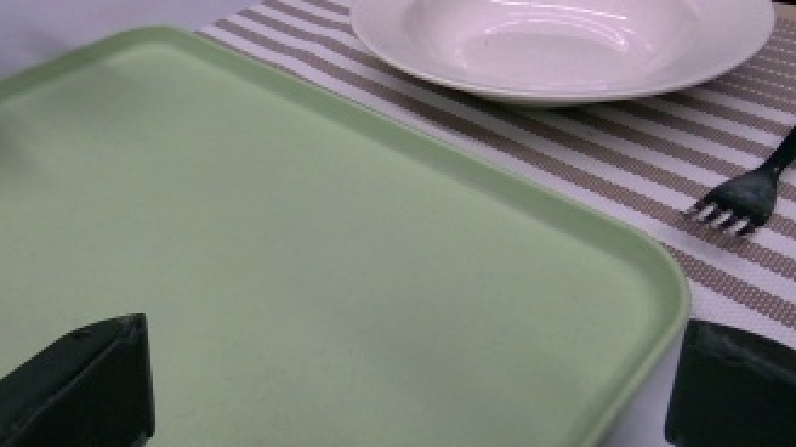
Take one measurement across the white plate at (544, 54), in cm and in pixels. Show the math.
Physical size ≈ 16.5 cm
Edges: (377, 53), (753, 53)
Size in pixels = 753 − 377 = 376 px
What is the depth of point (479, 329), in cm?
18.1
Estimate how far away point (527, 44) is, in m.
0.307
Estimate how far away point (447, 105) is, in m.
0.282
